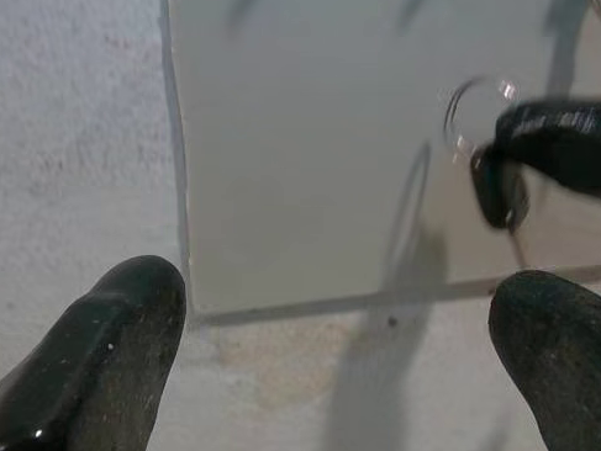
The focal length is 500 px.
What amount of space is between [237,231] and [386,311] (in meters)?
0.088

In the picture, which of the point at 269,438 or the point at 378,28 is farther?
the point at 269,438

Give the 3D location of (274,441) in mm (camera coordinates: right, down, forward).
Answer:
(-14, 116, 266)

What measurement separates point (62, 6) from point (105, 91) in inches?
1.19

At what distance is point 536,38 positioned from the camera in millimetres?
214

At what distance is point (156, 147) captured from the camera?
0.648 feet

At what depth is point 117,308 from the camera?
0.073m

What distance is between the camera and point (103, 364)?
64mm

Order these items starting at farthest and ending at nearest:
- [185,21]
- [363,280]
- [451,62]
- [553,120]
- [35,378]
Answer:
[363,280] → [451,62] → [185,21] → [553,120] → [35,378]

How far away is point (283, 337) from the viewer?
0.796 feet

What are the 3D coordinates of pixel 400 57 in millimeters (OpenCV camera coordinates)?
(40, -67, 204)

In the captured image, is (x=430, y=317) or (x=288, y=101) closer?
(x=288, y=101)

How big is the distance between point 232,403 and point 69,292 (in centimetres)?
9.6

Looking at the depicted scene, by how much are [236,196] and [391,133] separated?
0.071 metres

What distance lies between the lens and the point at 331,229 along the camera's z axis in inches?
8.86

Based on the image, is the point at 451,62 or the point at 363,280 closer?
the point at 451,62

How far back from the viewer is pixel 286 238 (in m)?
0.222

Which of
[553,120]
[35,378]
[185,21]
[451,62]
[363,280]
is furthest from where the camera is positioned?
[363,280]

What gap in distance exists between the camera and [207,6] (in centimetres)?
18.3

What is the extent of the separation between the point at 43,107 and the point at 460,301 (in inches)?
8.20

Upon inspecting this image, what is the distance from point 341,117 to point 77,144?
0.338 feet

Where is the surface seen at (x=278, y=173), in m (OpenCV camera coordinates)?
(-0.009, -0.022, 0.210)

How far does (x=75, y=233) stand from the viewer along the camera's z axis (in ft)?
0.665
